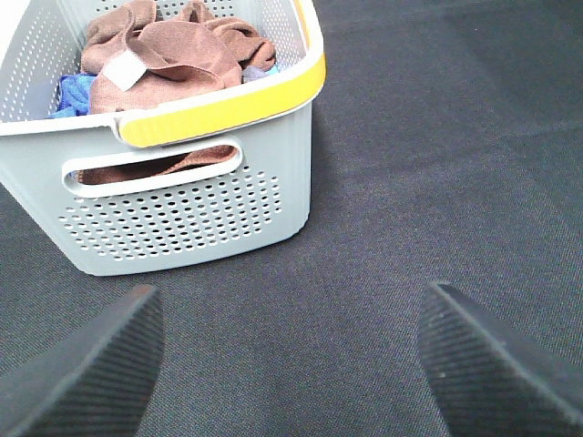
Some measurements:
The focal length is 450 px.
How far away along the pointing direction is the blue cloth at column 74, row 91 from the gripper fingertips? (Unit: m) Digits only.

0.390

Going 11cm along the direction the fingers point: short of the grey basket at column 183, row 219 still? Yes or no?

Yes.

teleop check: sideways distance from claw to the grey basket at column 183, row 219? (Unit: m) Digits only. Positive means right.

-0.083

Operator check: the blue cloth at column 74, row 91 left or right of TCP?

left

